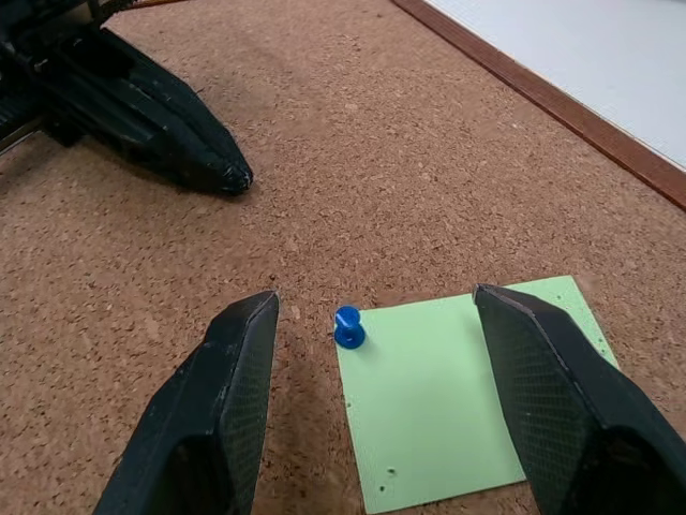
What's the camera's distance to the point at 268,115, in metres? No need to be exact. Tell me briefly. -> From where the picture was taken, the point at 268,115 is about 0.19 metres away.
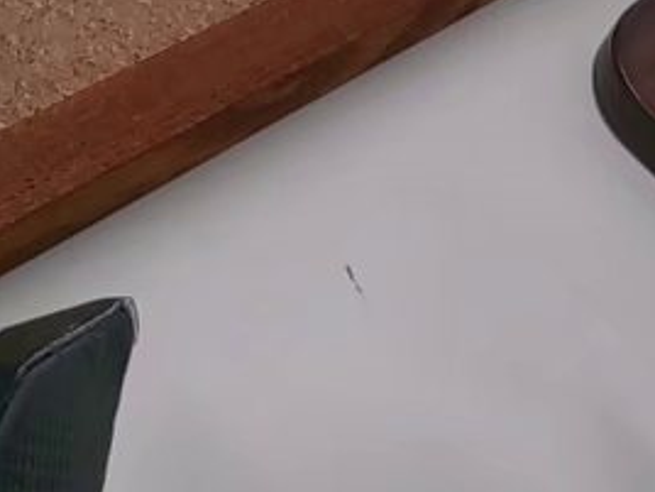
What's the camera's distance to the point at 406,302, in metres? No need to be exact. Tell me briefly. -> From where the picture was taken, the point at 406,302 is about 0.19 metres away.
